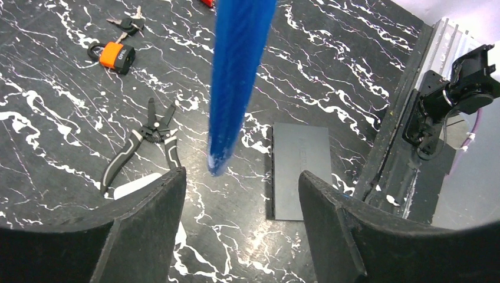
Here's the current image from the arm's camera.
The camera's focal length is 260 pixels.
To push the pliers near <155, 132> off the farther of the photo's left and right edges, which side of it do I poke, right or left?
left

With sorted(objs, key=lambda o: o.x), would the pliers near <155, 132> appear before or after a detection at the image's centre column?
before

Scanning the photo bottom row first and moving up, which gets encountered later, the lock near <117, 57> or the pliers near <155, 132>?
the lock

